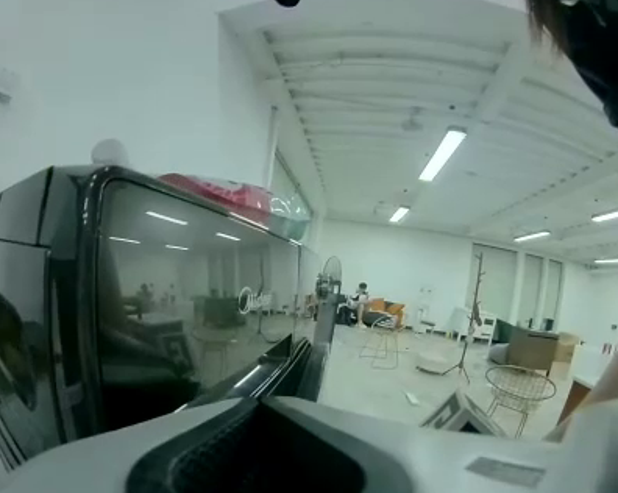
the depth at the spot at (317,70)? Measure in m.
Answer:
1.985m
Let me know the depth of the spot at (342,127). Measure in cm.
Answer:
283.6cm
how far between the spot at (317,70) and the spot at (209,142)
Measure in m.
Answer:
1.382m
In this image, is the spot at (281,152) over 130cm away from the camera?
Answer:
yes
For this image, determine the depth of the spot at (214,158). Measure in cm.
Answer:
133.3cm
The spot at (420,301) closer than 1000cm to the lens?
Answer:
yes
